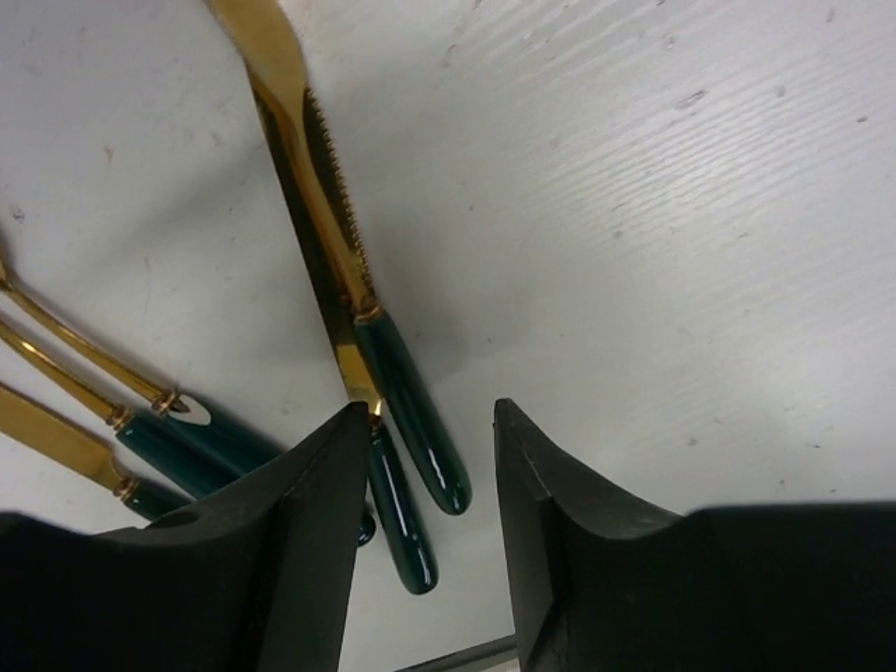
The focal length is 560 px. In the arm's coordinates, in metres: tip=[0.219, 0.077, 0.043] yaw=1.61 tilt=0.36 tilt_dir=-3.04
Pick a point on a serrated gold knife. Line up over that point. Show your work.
Serrated gold knife: at (30, 423)
Where the gripper would land: (435, 367)
Offset right in the picture ~ -0.132 m
Offset up in the picture ~ -0.018 m
Picture right, in the arm's axes = (cos(yaw), sin(yaw)) = (cos(1.61), sin(1.61)) = (-0.039, 0.999)
Picture up, in the arm's axes = (-sin(yaw), cos(yaw)) = (-0.999, -0.039)
Move = offset right * picture right + offset up * picture up = -0.132 * (-0.039, 0.999) + (-0.018) * (-0.999, -0.039) = (0.023, -0.131) m
Target = tip + move = (0.219, 0.077) + (0.023, -0.131) = (0.242, -0.054) m
Distance to move = sqrt(0.023**2 + (-0.131)**2) = 0.133 m
Lined up to begin with (within 0.02 m)? 0.133 >= 0.02, so no
